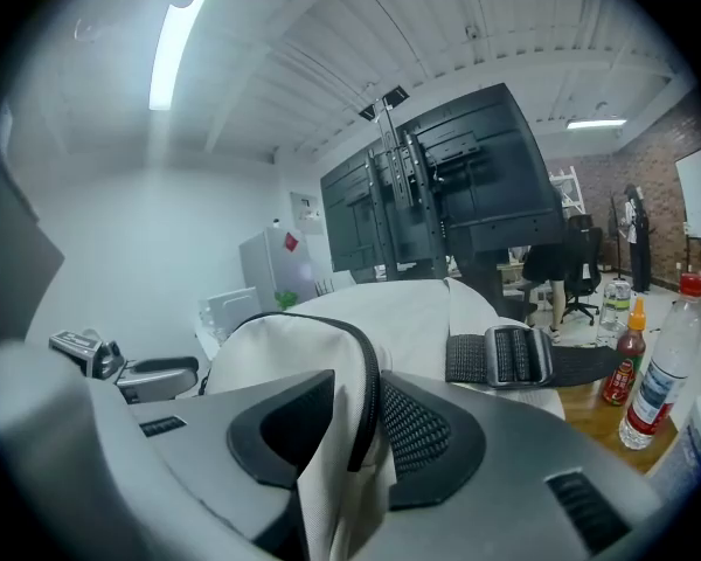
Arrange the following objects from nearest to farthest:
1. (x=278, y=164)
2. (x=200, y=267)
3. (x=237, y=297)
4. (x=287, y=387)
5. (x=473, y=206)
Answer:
(x=287, y=387), (x=473, y=206), (x=237, y=297), (x=200, y=267), (x=278, y=164)

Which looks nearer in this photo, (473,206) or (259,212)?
(473,206)

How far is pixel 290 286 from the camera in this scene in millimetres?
1639

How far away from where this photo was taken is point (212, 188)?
1596mm

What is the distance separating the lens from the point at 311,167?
2.462 meters

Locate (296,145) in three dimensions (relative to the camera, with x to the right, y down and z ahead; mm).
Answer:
(-812, -1989, 2181)

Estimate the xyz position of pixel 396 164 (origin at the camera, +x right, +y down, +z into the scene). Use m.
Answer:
(0.195, -0.501, 0.664)

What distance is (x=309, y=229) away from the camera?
2.342m

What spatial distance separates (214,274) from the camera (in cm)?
158.4

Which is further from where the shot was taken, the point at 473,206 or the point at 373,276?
the point at 373,276

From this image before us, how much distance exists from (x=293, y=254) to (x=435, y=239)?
142.5cm

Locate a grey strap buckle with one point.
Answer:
[515, 357]

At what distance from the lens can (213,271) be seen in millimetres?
1581

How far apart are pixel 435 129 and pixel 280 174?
218.0 centimetres

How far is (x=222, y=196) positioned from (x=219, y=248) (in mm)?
626

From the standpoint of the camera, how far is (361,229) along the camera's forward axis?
3.190ft

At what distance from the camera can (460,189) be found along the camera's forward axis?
58.0cm

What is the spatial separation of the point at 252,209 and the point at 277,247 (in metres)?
0.847
